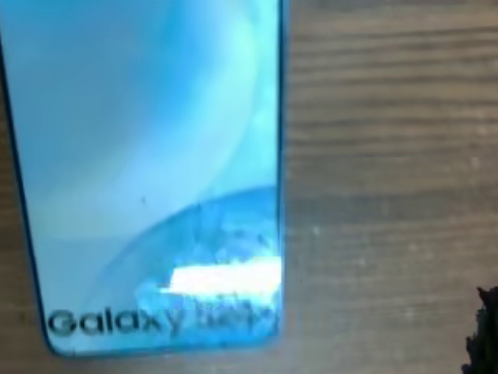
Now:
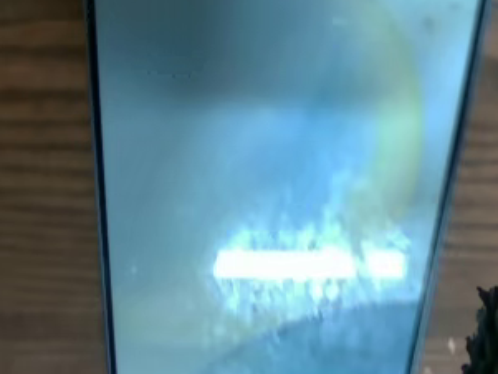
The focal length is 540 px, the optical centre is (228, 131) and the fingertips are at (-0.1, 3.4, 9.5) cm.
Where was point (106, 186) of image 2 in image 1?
[11, 105]
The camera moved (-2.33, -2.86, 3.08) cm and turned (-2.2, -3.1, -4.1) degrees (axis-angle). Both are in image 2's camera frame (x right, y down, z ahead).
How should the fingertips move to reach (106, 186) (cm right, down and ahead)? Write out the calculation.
Match in image 1: (11, 105)
Lens distortion: small
With the camera's turn undone = (11, 105) rotated by (2.2, 3.1, 4.1) degrees = (47, 71)
Disparity in y = 71 - 186 = -115 px
Pixels from centre = 71 - 131 = -60 px
Depth = (focal length * move down - pixels from centre * move ahead) / disparity = (540 * (-2.86) - (-60) * 3.08) / (-115) = (-1544.4 - (-184.8)) / (-115) = -1359.6 / (-115) = 11.8 cm
Right of the camera = (x - centre x) * depth / focal length = (106 - 228) * 11.8 / 540 = -2.7 cm
Down from the camera = (y - centre y) * depth / focal length = (186 - 131) * 11.8 / 540 = 1.2 cm
From the fingertips = (right, down, depth) - fingertips = (-2.7, 1.2, 11.8) - (-0.1, 3.4, 9.5) = (-2.6, -2.2, 2.3) cm
Between the fingers? no
